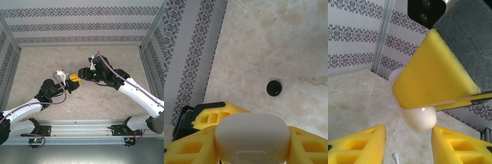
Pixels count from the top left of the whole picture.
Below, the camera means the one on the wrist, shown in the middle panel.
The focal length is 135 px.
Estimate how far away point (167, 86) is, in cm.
61.0
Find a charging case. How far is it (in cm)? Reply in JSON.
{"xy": [251, 136], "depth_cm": 7.1}
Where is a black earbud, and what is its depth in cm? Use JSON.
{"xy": [274, 87], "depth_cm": 40.0}
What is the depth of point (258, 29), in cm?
51.2
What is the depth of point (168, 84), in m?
0.612
